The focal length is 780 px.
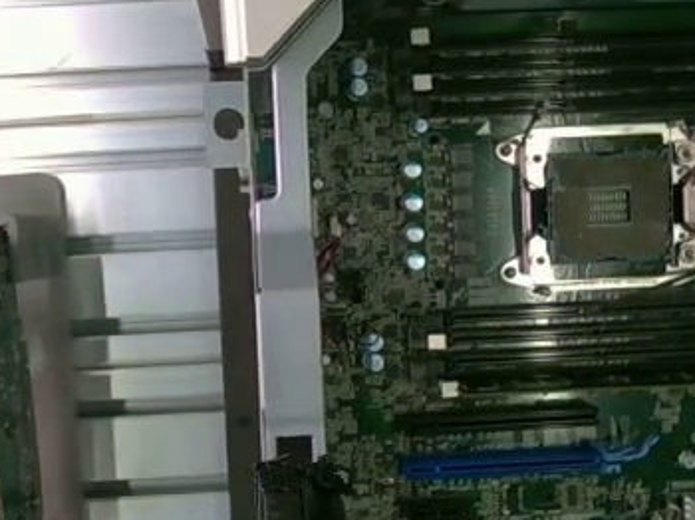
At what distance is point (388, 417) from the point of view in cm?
36.8

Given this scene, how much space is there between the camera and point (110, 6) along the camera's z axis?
1.179 ft

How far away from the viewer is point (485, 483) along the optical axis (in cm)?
37.5

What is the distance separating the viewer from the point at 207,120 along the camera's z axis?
219mm

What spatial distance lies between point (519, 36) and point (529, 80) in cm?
2.0

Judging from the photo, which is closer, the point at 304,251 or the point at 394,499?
the point at 304,251

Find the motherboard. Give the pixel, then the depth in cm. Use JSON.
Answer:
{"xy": [584, 360], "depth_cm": 37.5}

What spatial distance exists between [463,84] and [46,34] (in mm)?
197

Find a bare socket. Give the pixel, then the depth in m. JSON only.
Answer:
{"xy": [602, 205], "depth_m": 0.372}

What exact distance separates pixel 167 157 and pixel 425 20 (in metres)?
0.135

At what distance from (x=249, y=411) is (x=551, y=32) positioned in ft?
0.728

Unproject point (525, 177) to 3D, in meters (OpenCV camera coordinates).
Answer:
(0.080, -0.038, 0.366)

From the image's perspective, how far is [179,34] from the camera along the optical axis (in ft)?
1.195

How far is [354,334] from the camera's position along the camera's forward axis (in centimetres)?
36.1

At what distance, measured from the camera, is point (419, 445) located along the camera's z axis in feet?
1.213

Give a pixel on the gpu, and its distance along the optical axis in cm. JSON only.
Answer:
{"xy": [2, 431], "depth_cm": 29.4}

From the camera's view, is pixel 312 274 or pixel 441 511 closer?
pixel 312 274

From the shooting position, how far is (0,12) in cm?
35.4

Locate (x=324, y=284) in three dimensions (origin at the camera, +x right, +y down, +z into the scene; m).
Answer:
(-0.011, 0.011, 0.356)

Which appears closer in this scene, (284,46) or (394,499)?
(284,46)
